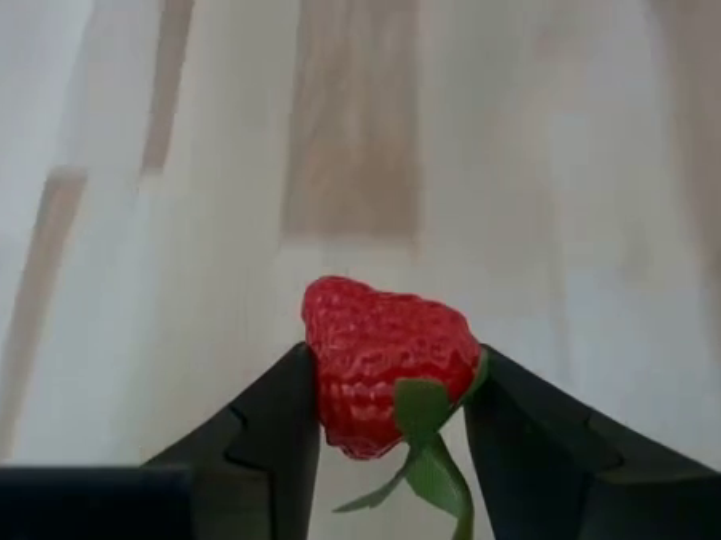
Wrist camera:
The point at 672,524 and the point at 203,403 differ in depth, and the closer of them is the point at 672,524.
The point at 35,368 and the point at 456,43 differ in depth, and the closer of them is the point at 35,368.
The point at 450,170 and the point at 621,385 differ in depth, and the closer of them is the point at 621,385.
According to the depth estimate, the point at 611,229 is 16.7cm from the camera.
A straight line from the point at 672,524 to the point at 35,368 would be 17.1cm long.
